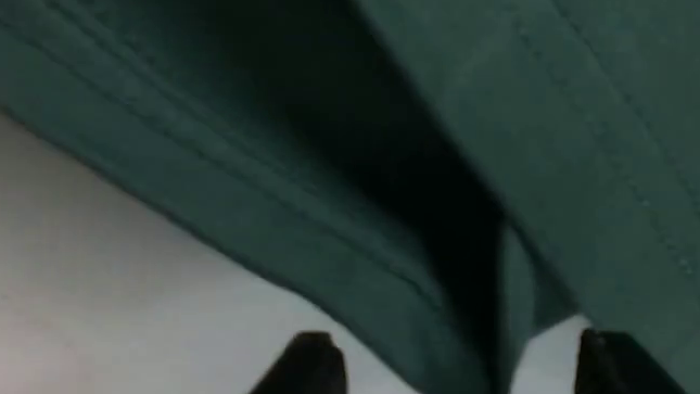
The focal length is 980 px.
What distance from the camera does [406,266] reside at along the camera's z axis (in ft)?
0.45

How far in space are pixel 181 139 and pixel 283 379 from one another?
37 mm

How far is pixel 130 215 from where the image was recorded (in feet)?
0.45

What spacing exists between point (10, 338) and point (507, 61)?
7.9 cm

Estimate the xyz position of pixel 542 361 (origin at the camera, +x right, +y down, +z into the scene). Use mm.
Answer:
(33, 28, 166)

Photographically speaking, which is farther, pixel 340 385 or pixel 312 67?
pixel 312 67

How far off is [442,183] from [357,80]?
0.80 inches

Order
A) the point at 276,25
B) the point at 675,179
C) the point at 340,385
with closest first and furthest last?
the point at 340,385
the point at 276,25
the point at 675,179

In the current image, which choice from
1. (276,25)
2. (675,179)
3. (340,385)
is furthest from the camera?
(675,179)

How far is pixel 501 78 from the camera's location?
0.14 m

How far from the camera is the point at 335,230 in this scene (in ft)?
0.44

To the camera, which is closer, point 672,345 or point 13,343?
point 13,343

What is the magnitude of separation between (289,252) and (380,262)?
0.01 m

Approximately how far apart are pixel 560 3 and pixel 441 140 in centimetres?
2.6

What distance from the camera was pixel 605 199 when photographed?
0.15 meters

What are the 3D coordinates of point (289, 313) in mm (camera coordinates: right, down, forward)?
(-9, 17, 149)

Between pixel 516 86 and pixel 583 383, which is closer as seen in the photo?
pixel 583 383

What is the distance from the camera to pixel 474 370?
0.14 meters

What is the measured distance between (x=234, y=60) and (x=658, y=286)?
7.8cm

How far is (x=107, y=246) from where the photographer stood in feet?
0.46

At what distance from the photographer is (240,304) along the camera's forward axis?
0.15 metres

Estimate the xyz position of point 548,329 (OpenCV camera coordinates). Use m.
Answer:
(0.032, 0.022, 0.159)

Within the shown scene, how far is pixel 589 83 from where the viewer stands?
0.14m
